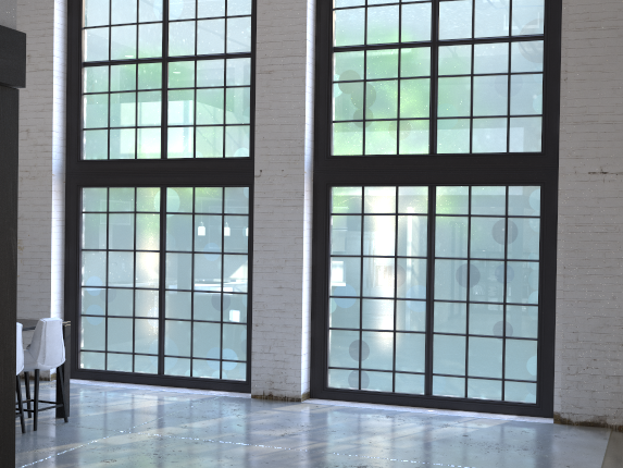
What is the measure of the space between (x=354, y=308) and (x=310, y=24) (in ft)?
9.60

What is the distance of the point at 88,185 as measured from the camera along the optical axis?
10.9 meters

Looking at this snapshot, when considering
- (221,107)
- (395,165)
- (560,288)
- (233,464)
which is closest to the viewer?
(233,464)

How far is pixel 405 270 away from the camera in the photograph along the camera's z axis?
972cm

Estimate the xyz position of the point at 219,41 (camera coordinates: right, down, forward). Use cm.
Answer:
(-100, -207, 1043)

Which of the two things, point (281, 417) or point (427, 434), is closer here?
point (427, 434)

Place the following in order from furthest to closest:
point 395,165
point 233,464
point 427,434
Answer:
1. point 395,165
2. point 427,434
3. point 233,464

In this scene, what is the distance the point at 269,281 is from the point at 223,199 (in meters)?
1.12

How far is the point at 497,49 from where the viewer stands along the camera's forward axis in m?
9.43

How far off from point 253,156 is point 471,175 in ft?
7.59

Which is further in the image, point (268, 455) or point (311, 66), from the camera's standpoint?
point (311, 66)

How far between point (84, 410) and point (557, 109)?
5.28m

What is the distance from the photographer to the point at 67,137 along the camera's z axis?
36.1ft

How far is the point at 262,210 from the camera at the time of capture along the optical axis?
390 inches

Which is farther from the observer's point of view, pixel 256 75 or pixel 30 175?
pixel 30 175

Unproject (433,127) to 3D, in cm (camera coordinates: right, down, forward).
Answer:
(120, -105, 960)

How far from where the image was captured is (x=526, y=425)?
8.80 meters

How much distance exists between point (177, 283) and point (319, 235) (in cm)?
175

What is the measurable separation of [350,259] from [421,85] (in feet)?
6.19

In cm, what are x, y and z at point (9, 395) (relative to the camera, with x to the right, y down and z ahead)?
(-106, 57, 335)

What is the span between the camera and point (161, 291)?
1062 cm

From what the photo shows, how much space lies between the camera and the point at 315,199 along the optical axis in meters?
9.98

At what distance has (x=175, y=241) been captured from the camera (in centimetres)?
1060
